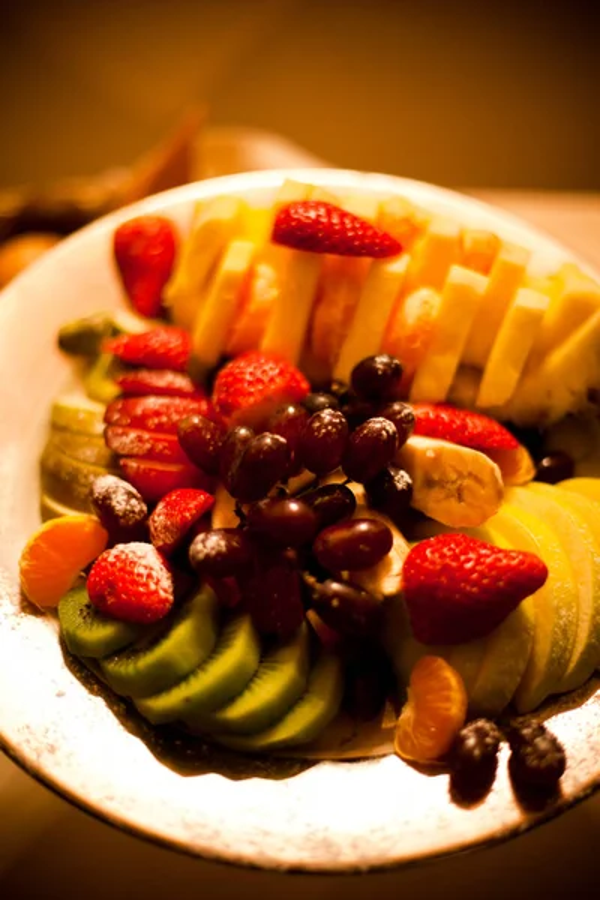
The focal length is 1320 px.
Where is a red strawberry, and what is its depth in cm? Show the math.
Position in the image: (465, 587)
Edge pixels: (405, 602), (546, 567)
Span in the image = sqrt((546 - 405)**2 + (602 - 567)**2) = 145 px
Actual span ~ 4.3 cm
Depth = focal length * actual span / span in the image = 1320 * 4.3 / 145 = 39.1 cm
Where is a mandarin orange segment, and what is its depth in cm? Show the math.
Position in the image: (431, 711)
Edge pixels: (419, 761), (444, 660)
Span in the image = sqrt((444 - 419)**2 + (761 - 660)**2) = 104 px
Actual span ~ 3.1 cm
Depth = focal length * actual span / span in the image = 1320 * 3.1 / 104 = 39.3 cm
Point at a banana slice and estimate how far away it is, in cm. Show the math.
Position in the image: (452, 482)
Edge pixels: (401, 447), (497, 510)
Span in the image = sqrt((497 - 401)**2 + (510 - 447)**2) = 115 px
Actual span ~ 3.7 cm
Depth = focal length * actual span / span in the image = 1320 * 3.7 / 115 = 42.5 cm
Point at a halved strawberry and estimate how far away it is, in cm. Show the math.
Position in the image: (330, 231)
Edge pixels: (275, 219), (401, 246)
Span in the image = sqrt((401 - 275)**2 + (246 - 219)**2) = 129 px
Actual span ~ 4.4 cm
Depth = focal length * actual span / span in the image = 1320 * 4.4 / 129 = 45.0 cm
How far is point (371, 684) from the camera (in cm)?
40.5
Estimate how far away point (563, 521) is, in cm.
42.3
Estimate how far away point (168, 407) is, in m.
0.451
